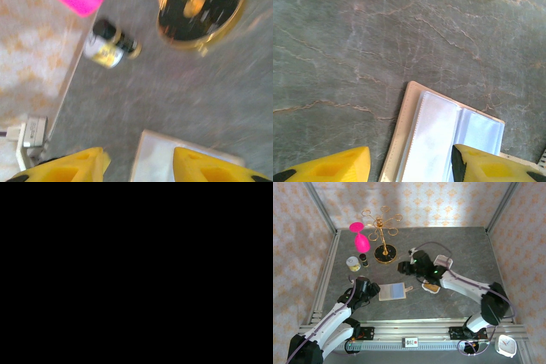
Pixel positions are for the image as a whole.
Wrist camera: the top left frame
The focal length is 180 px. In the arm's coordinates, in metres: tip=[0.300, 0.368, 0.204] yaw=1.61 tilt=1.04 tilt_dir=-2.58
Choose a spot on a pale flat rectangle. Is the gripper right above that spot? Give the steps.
Pale flat rectangle: pixel (167, 170)
Where the gripper would land: (237, 159)
Offset right in the picture ≈ -0.101 m
Offset up in the picture ≈ -0.013 m
Picture right, in the arm's axes = (cos(yaw), sin(yaw)) = (cos(1.61), sin(1.61)) = (-0.039, 0.999)
Picture up, in the arm's axes = (-sin(yaw), cos(yaw)) = (-0.999, -0.039)
Move = offset right * picture right + offset up * picture up = -0.101 * (-0.039, 0.999) + (-0.013) * (-0.999, -0.039) = (0.017, -0.100) m
New position = tip + move = (0.300, 0.368) + (0.017, -0.100) = (0.317, 0.268) m
Length of the move = sqrt(0.017^2 + (-0.100)^2) = 0.101 m
Lined up (within 0.02 m)? 0.101 >= 0.02, so no
